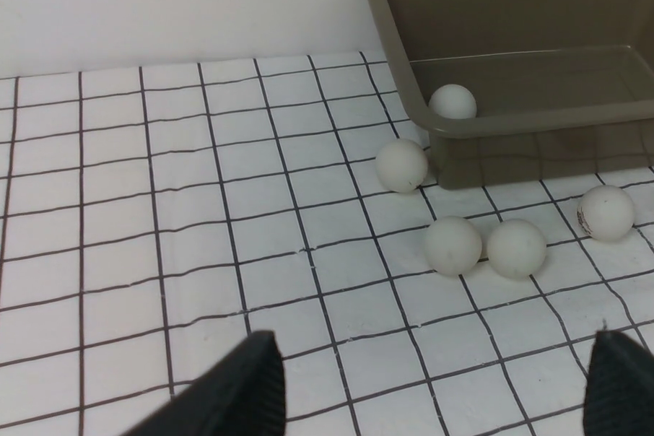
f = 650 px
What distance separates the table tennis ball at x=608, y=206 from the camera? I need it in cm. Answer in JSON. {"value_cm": 46.1}
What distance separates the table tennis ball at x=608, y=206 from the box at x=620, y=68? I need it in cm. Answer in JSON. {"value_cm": 23.2}
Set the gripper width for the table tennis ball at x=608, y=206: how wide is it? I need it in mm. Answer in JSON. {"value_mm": 40}
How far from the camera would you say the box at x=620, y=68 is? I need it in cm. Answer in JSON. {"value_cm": 63.8}
